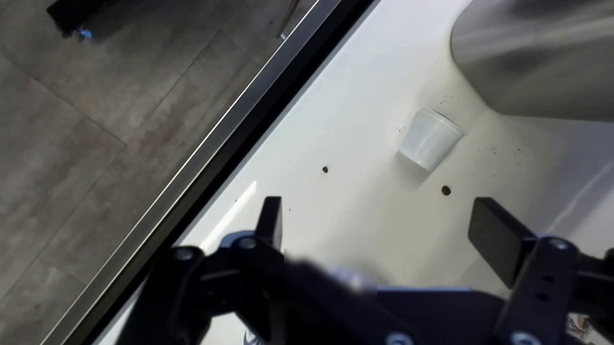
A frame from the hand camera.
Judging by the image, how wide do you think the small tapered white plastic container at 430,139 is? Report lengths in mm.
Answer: The small tapered white plastic container at 430,139: about 43 mm.
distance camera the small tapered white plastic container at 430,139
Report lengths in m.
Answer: Maybe 0.304 m.
